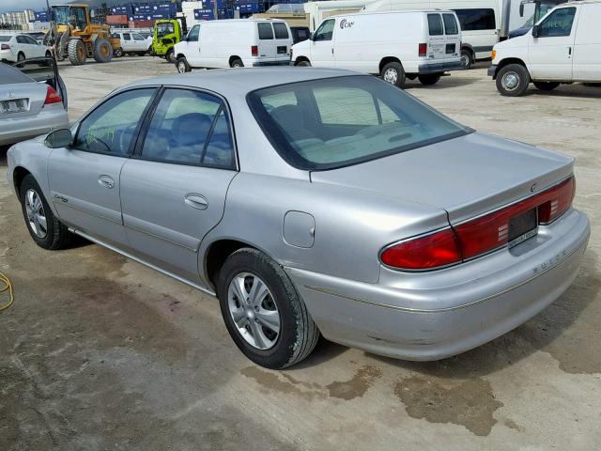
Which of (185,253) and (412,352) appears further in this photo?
(185,253)

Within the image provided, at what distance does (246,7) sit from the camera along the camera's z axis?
56406 mm

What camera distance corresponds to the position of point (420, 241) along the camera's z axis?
95.3 inches

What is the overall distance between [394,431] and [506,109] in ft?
34.3

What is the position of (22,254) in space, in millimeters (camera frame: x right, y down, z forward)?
(-2378, 245, 5113)

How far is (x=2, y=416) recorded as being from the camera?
290cm

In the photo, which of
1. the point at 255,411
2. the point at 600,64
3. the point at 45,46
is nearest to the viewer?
the point at 255,411

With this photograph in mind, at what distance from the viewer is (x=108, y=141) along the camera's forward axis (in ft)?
13.5

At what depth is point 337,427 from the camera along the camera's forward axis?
106 inches

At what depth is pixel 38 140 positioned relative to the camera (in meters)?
4.95

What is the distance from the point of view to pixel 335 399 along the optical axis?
2910 mm

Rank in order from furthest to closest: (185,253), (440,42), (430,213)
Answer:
(440,42) > (185,253) > (430,213)

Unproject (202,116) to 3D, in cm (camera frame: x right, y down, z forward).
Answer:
(-56, -62, 344)

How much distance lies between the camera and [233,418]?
2816mm

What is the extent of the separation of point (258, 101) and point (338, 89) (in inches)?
25.0

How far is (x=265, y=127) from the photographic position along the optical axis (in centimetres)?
309

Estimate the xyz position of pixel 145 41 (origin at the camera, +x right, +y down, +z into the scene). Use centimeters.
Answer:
(-1083, -1279, 4172)

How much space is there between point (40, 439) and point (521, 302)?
7.45 feet

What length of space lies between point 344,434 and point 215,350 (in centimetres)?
104

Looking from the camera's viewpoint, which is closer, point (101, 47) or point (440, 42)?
point (440, 42)

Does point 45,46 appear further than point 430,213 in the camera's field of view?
Yes

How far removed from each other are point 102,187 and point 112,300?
0.78 meters

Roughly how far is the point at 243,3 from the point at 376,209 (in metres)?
59.1
